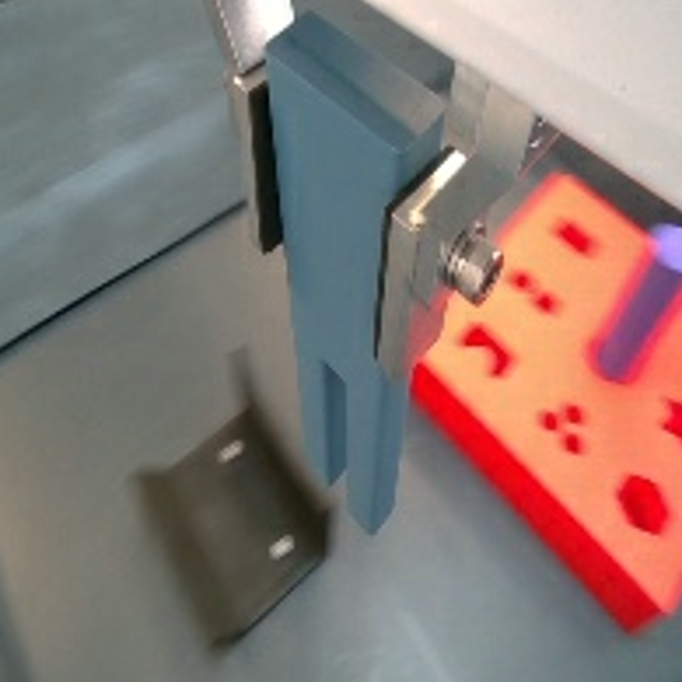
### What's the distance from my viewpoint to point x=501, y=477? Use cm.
44.1

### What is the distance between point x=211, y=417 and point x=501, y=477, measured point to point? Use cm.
24.6

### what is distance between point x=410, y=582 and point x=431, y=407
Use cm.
11.4

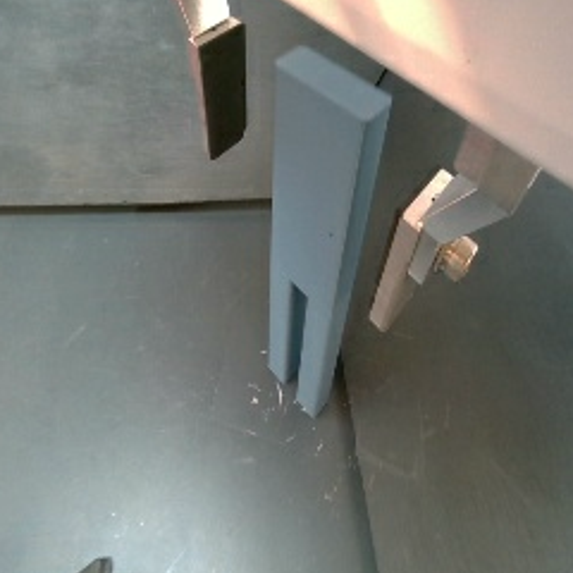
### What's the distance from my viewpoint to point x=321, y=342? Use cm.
18.4

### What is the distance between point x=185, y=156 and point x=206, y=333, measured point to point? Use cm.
11.7

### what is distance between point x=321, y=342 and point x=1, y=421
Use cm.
19.3

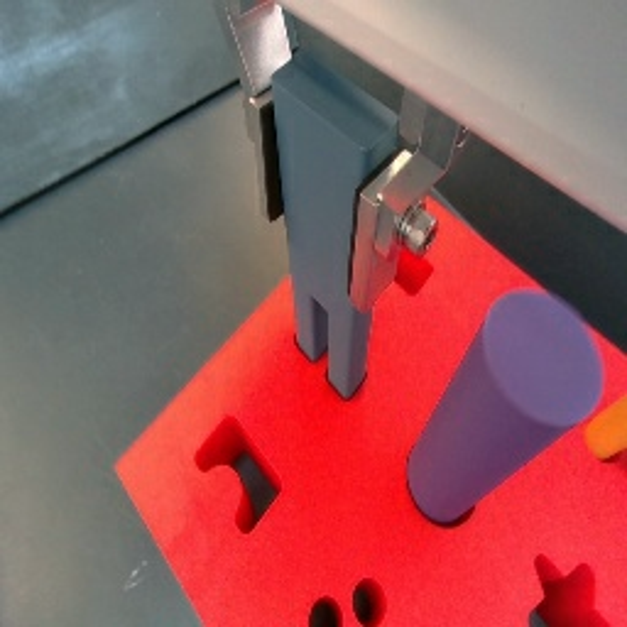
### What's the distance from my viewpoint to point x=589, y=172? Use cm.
6.1

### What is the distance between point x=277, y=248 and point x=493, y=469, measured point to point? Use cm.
21.6

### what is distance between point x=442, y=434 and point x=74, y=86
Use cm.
36.4

